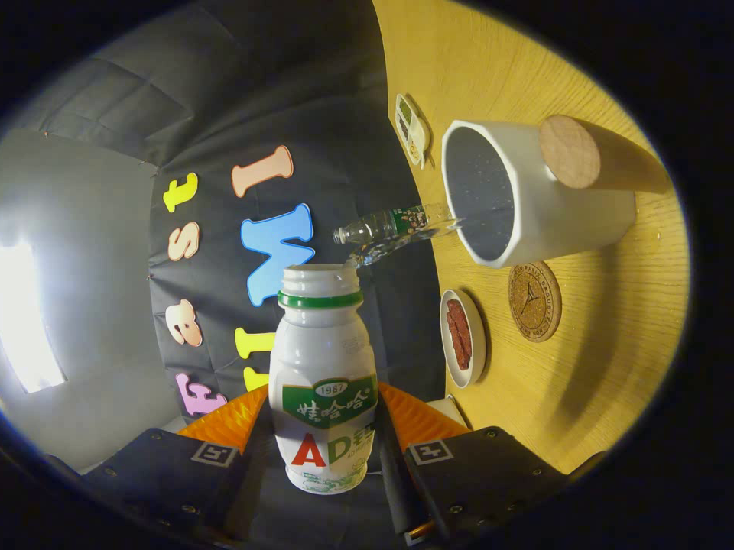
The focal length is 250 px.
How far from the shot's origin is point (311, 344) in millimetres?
94

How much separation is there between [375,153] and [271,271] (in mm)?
548

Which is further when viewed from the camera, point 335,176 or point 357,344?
point 335,176

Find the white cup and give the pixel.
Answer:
[524, 195]

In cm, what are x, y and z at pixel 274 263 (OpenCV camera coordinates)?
(-28.9, -4.2, 74.7)

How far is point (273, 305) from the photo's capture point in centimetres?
74.3

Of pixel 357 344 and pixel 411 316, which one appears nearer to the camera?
pixel 357 344

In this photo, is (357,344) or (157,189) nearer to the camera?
(357,344)

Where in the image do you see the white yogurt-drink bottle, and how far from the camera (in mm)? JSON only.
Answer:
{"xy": [326, 381], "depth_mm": 91}

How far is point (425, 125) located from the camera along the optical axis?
36.7 cm

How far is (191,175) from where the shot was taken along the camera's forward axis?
0.79 m

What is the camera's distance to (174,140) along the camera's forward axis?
69.0cm

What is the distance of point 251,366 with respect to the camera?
0.75 m

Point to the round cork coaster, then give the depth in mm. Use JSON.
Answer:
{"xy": [535, 302], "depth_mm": 194}

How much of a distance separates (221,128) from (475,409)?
1.27m

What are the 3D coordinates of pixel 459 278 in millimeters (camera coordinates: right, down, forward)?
(160, 5, 411)

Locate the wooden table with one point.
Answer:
(595, 367)

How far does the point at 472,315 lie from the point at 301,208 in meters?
0.63

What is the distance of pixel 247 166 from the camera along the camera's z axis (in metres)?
0.77

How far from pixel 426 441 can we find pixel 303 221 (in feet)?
2.46

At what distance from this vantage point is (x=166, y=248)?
2.657 ft
